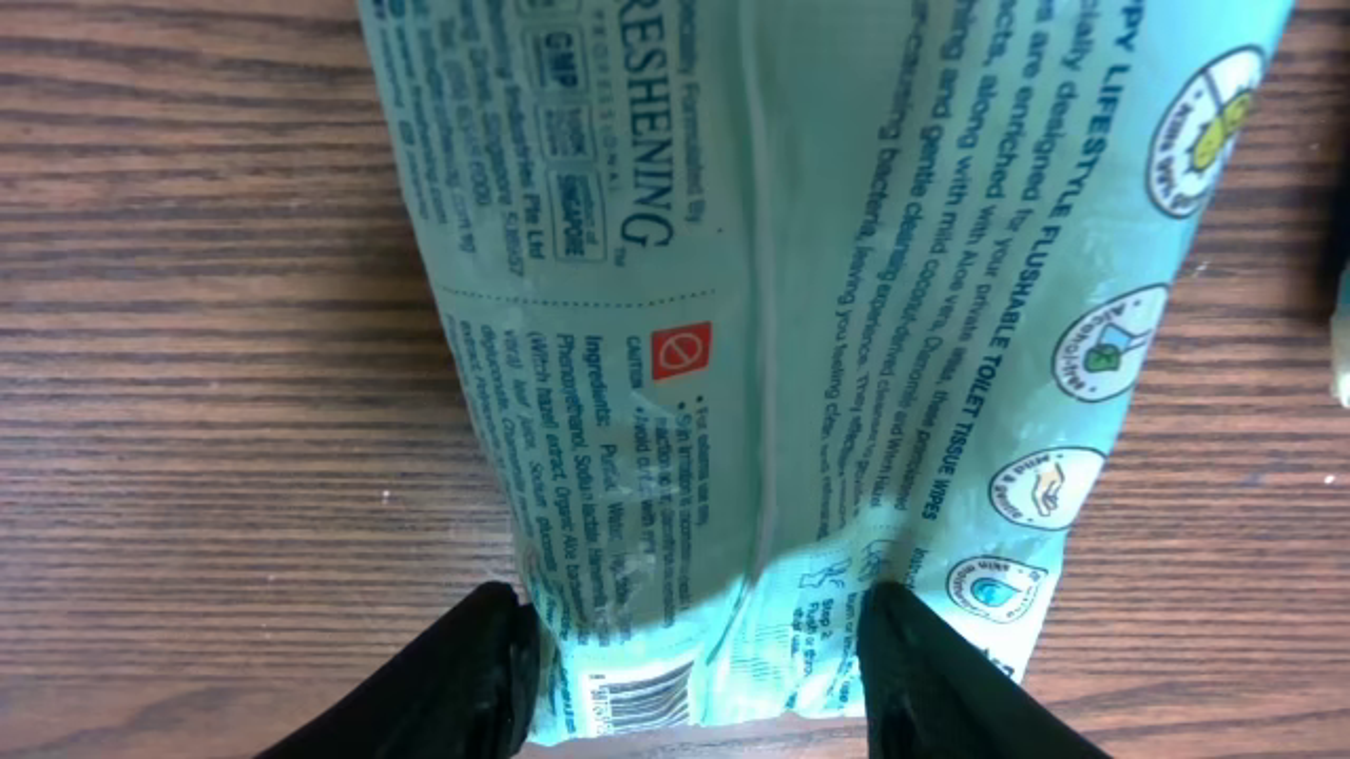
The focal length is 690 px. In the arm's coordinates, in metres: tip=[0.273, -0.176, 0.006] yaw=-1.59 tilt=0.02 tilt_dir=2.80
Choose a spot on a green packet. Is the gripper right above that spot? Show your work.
Green packet: at (640, 169)
Going straight down, the gripper lands at: (670, 623)
Offset right in the picture ~ -0.002 m
Offset up in the picture ~ 0.062 m
Picture right, in the arm's axes = (cos(yaw), sin(yaw)) = (cos(-1.59), sin(-1.59)) = (-0.019, -1.000)
Picture up, in the arm's axes = (-sin(yaw), cos(yaw)) = (1.000, -0.019)
Move = offset right * picture right + offset up * picture up = -0.002 * (-0.019, -1.000) + 0.062 * (1.000, -0.019) = (0.062, 0.001) m
Goal = tip + move = (0.273, -0.176) + (0.062, 0.001) = (0.335, -0.175) m
Distance to move = sqrt(0.062**2 + 0.001**2) = 0.062 m
Lined up (within 0.02 m)? 0.062 >= 0.02, so no
